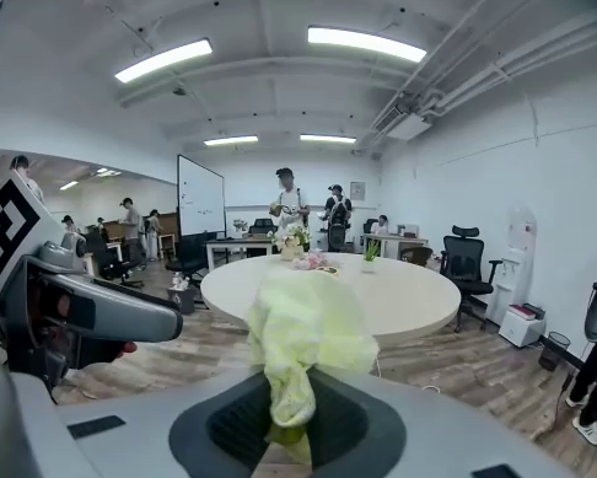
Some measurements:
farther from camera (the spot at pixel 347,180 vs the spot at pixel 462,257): The spot at pixel 347,180.
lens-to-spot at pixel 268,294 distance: 11 centimeters.
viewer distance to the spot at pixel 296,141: 516 centimeters.
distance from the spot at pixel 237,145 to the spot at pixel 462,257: 578 centimeters.
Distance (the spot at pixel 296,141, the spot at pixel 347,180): 182 centimeters.
